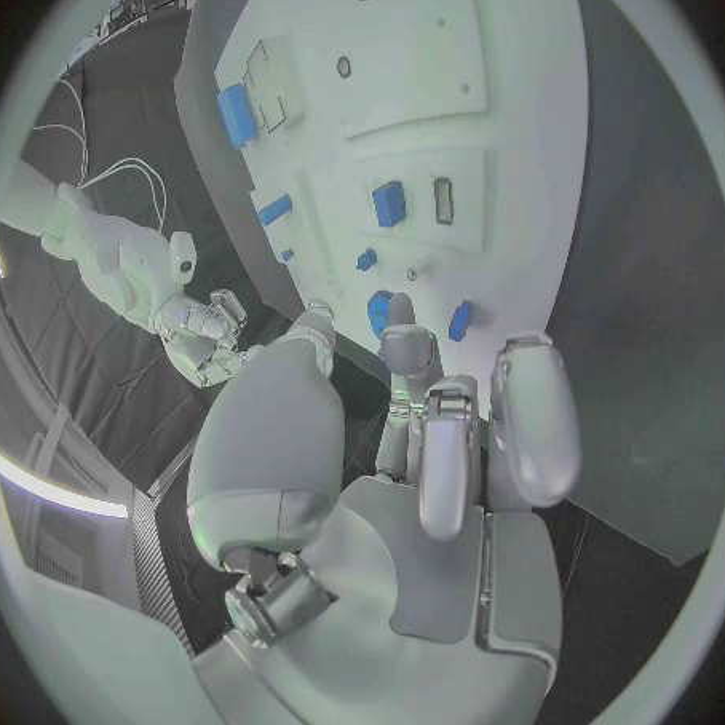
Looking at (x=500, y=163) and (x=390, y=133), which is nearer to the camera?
(x=500, y=163)

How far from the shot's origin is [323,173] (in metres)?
0.172

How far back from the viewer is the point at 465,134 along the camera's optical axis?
84 millimetres

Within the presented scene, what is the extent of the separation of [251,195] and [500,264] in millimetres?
340

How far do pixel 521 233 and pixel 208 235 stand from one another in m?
1.232

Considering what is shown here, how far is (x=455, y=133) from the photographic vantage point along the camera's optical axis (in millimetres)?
87

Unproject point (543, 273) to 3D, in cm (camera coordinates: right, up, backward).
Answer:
(10.8, 4.2, -9.8)

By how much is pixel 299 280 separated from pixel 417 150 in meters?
0.305

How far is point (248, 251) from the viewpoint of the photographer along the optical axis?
0.503 metres

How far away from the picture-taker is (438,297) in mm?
177

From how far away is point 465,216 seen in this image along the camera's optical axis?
0.361 feet

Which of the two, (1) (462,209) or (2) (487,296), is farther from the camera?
(2) (487,296)

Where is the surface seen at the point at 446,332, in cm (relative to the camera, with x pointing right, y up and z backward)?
(8.0, 2.3, -19.5)

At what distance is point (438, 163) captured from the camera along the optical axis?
102 millimetres

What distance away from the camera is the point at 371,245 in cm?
19.6

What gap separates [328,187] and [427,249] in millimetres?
109

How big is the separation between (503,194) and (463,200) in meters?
0.024

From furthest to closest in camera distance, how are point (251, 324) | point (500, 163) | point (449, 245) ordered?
point (251, 324)
point (449, 245)
point (500, 163)

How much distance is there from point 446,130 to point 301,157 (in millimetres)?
153

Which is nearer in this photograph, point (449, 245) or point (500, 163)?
point (500, 163)

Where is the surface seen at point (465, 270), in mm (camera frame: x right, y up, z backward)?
(75, 54, -141)

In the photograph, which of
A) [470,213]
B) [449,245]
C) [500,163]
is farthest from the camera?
[449,245]

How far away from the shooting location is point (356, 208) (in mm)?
172
